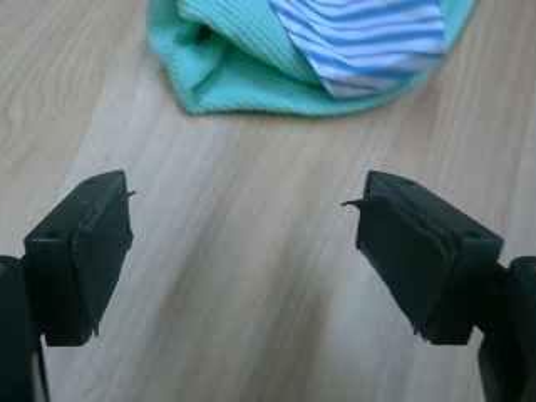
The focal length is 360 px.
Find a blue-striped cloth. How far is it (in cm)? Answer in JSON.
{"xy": [369, 41], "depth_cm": 14.4}
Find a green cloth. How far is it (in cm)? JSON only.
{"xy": [238, 67], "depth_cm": 15.7}
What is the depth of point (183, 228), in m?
0.133
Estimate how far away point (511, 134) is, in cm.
14.6
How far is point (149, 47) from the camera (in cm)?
17.0
